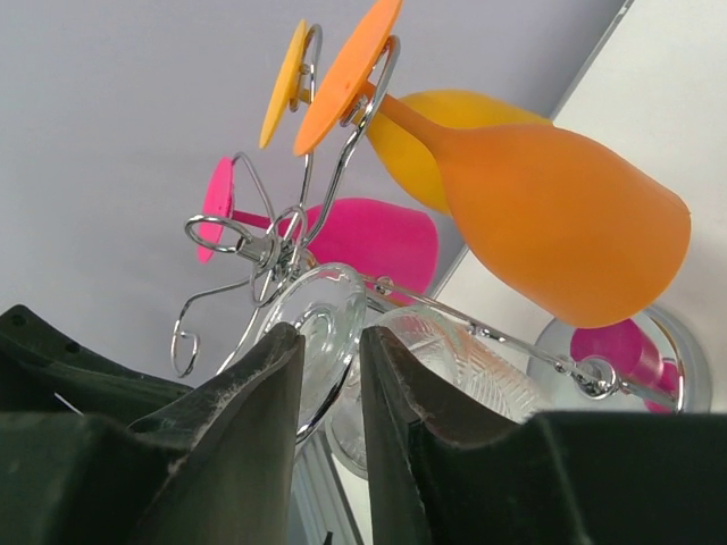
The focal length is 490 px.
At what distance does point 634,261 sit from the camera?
0.211 m

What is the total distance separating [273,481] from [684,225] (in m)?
0.212

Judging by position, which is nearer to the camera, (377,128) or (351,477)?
(377,128)

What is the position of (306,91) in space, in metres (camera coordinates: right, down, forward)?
(-0.031, -0.098, 0.263)

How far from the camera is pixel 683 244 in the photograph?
0.217 metres

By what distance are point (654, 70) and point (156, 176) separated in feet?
1.688

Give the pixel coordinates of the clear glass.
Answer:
(453, 363)

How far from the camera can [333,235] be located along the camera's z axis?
0.358 metres

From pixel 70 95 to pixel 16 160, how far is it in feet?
0.280

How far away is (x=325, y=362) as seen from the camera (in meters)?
0.149

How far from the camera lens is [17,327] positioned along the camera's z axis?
248 mm

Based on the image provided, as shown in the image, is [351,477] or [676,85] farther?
[351,477]

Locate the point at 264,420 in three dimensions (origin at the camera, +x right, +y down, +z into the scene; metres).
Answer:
(-0.016, 0.023, 0.076)

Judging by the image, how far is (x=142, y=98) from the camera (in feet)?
1.543

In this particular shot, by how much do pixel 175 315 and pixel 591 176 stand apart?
0.517 meters

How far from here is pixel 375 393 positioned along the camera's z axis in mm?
104

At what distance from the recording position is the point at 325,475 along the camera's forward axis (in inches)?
27.10

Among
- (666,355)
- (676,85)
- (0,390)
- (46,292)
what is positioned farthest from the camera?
(46,292)
